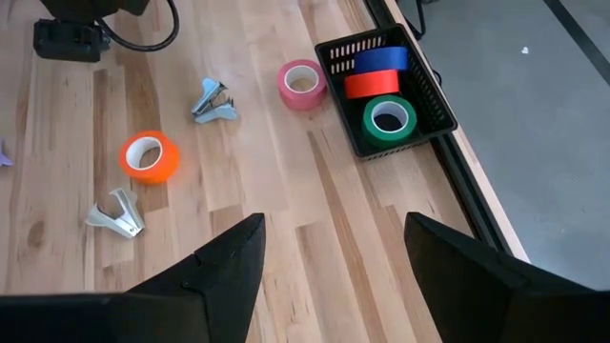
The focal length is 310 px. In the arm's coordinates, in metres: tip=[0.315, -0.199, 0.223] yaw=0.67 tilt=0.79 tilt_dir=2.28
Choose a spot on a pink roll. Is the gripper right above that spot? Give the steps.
Pink roll: at (302, 83)
Going straight down, the gripper lands at: (330, 283)
Offset right in the picture ≈ -0.030 m
Offset up in the picture ≈ 0.251 m
Picture right, in the arm's axes = (cos(yaw), sin(yaw)) = (cos(0.67), sin(0.67)) = (0.784, 0.621)
Picture up, in the arm's axes = (-sin(yaw), cos(yaw)) = (-0.621, 0.784)
Move = offset right × picture right + offset up × picture up = -0.030 × (0.784, 0.621) + 0.251 × (-0.621, 0.784) = (-0.179, 0.178) m
Goal = tip + move = (0.315, -0.199) + (-0.179, 0.178) = (0.136, -0.021) m
Distance to move = √((-0.179)² + 0.178²) = 0.252 m
Lined up (within 0.02 m)? 0.252 ≥ 0.02, so no
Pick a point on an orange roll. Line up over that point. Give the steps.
Orange roll: at (151, 156)
Going straight down, the gripper lands at: (330, 283)
Offset right in the picture ≈ -0.218 m
Offset up in the picture ≈ 0.148 m
Picture right, in the arm's axes = (cos(yaw), sin(yaw)) = (cos(0.67), sin(0.67)) = (0.784, 0.621)
Picture up, in the arm's axes = (-sin(yaw), cos(yaw)) = (-0.621, 0.784)
Move = offset right × picture right + offset up × picture up = -0.218 × (0.784, 0.621) + 0.148 × (-0.621, 0.784) = (-0.263, -0.019) m
Goal = tip + move = (0.315, -0.199) + (-0.263, -0.019) = (0.052, -0.218) m
Distance to move = √((-0.263)² + (-0.019)²) = 0.264 m
Already lined up (within 0.02 m)? 0.264 ≥ 0.02, so no
